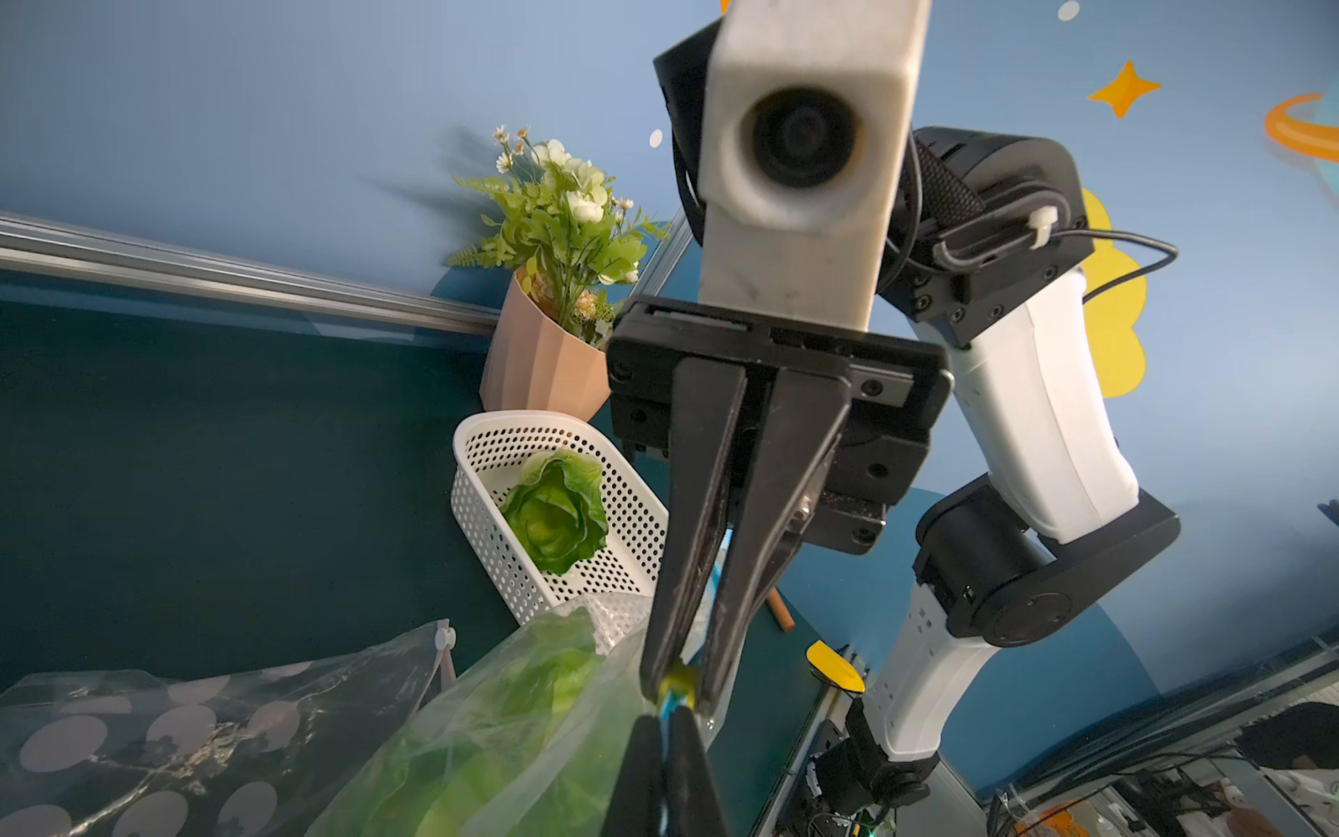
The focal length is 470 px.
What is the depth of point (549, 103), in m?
0.565
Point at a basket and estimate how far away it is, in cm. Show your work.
Position in the image: (495, 443)
Edge pixels: (461, 527), (647, 486)
Apparent span = √((647 − 461)² + (527 − 486)²) = 190 px
Real span ≈ 23.4 cm
Distance from the camera = focal length × real span / apparent span = 470 × 23.4 / 190 = 57.9 cm
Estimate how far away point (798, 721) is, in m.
0.608
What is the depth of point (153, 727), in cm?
24.9
